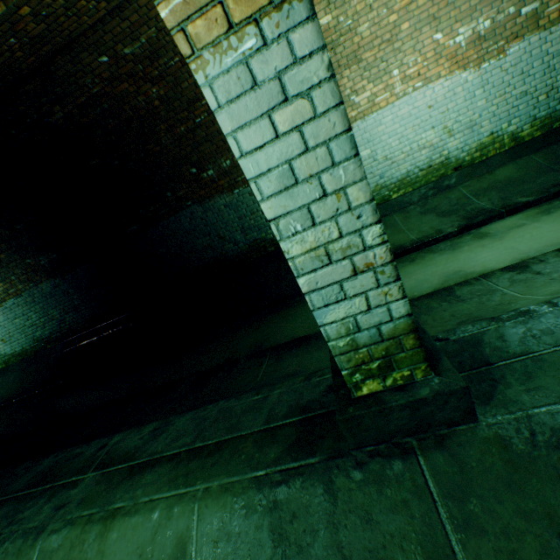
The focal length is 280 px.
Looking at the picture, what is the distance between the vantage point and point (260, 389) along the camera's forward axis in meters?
2.30

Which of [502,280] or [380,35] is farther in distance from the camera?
[380,35]

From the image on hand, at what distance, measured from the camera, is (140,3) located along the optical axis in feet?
12.3

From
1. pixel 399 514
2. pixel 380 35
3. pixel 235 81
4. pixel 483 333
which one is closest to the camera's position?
pixel 235 81

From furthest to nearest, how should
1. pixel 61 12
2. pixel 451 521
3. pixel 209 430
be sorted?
1. pixel 61 12
2. pixel 209 430
3. pixel 451 521

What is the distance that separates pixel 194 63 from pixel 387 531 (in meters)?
2.03

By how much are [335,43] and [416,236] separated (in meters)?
3.58

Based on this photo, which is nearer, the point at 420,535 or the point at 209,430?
the point at 420,535

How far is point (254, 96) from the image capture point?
1036mm

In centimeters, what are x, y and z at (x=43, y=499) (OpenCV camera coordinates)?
(-191, 176, 225)

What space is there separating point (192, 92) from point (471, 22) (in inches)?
191

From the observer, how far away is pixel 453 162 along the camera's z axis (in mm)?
5441

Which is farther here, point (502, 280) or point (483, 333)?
point (502, 280)

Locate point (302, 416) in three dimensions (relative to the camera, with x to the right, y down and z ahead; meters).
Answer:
(0.15, 0.90, 1.85)

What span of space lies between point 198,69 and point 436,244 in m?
4.56

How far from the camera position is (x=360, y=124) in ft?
17.6

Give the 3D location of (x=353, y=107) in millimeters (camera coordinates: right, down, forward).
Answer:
(1372, -3245, 5258)

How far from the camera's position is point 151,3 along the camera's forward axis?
380 centimetres

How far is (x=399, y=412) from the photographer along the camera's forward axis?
1.36 meters

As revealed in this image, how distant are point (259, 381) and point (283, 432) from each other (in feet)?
3.41

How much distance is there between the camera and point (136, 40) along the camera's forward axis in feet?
13.7

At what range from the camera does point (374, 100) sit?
17.0ft

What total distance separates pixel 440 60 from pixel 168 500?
700cm
